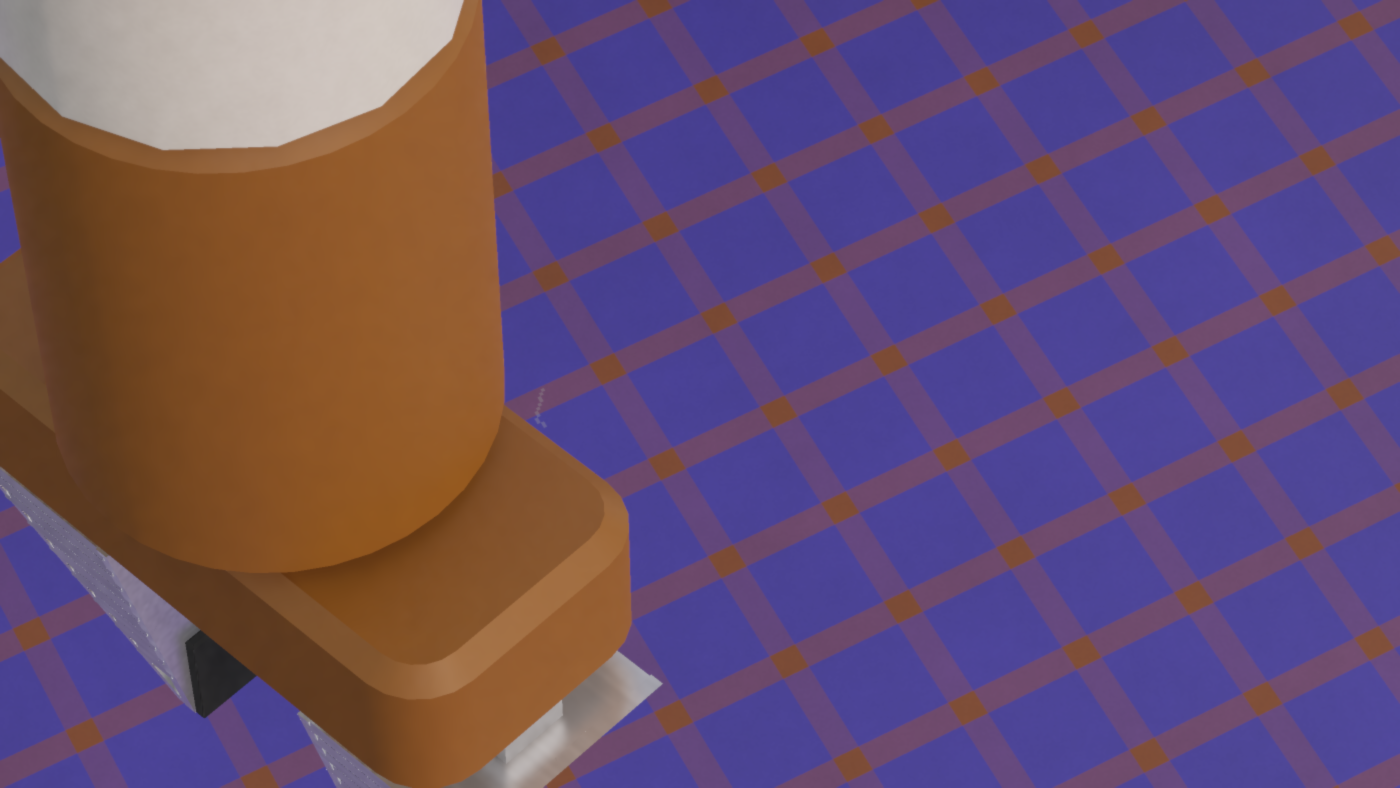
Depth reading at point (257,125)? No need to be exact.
The z-distance from the camera to point (257,125) is 0.50 m.
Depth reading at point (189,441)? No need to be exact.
The z-distance from the camera to point (189,441) is 0.54 m.
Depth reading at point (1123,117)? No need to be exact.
The z-distance from the camera to point (1123,117) is 0.99 m.
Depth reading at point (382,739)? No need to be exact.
The z-distance from the camera to point (382,739) is 0.56 m.
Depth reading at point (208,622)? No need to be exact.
The z-distance from the camera to point (208,622) is 0.58 m.
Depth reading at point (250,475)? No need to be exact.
The z-distance from the camera to point (250,475) is 0.54 m.
